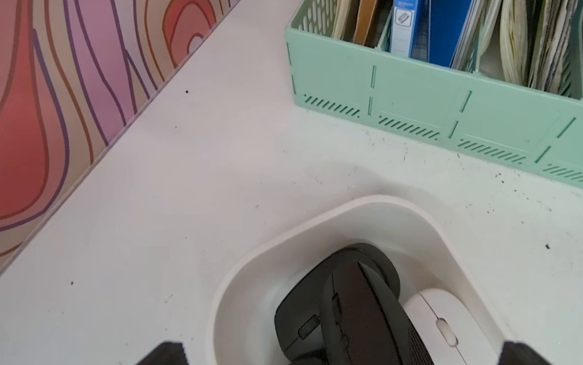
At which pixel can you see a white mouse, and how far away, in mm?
(447, 345), 187 mm

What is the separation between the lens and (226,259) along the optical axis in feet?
0.955

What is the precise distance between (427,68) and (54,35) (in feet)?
1.091

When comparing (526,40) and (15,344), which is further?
(15,344)

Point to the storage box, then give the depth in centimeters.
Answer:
[377,204], 23.5 centimeters

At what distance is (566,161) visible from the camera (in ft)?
0.848

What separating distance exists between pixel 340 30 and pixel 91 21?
24.6 cm

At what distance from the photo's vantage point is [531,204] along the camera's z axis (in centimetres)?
27.6

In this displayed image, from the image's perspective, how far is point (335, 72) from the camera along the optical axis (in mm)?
295

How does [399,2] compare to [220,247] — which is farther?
[220,247]

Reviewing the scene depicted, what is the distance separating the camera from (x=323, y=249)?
268mm

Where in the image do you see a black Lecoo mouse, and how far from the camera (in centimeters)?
(377, 360), 17.5 centimeters

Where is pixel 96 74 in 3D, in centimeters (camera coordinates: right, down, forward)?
(-19.9, -10.7, 38.1)

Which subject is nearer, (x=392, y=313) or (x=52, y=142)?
(x=392, y=313)

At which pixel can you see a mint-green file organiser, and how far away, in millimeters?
(481,122), 267 millimeters

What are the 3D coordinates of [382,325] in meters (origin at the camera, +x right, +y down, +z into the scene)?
(0.051, 0.073, 0.180)

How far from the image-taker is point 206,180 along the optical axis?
1.079ft

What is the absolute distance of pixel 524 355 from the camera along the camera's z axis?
7.7cm

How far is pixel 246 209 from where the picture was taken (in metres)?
0.310

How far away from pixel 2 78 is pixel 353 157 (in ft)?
0.997

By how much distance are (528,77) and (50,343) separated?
44.3cm
